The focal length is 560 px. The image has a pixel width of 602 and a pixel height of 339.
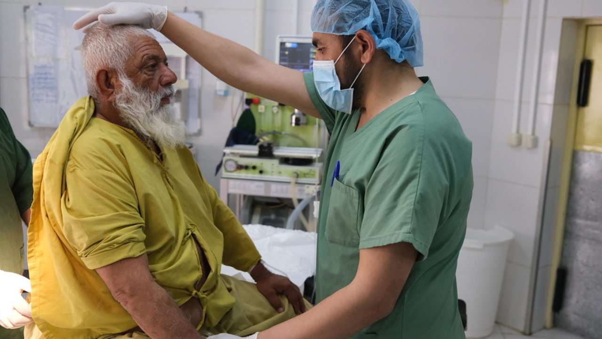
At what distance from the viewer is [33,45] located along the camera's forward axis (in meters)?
3.96

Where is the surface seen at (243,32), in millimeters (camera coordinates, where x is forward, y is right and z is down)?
(3928, -404, -969)

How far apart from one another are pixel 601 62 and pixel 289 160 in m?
1.79

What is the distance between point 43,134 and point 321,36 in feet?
11.3

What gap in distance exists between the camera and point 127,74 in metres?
1.37

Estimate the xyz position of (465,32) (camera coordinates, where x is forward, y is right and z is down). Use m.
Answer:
(3.23, 0.95, -0.80)

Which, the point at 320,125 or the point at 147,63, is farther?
the point at 320,125

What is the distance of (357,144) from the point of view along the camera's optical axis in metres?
1.28

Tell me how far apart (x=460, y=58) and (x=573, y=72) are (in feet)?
1.98

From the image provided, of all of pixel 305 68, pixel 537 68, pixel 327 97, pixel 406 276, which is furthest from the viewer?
pixel 305 68

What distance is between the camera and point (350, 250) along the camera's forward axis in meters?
1.26

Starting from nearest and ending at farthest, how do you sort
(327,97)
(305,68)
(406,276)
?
1. (406,276)
2. (327,97)
3. (305,68)

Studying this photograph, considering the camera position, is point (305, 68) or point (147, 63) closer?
point (147, 63)

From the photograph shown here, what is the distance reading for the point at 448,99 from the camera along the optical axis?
10.8 ft

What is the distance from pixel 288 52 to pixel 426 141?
100 inches

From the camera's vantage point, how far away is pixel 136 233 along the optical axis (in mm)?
1209

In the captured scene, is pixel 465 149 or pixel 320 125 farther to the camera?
pixel 320 125

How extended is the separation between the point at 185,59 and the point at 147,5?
2565 millimetres

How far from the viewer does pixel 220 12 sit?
393cm

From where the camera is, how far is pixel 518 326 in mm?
3229

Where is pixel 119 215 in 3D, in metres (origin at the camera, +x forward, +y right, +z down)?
(1.20, -0.39, 0.10)

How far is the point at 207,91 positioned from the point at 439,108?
306cm

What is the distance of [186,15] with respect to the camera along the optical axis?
393cm
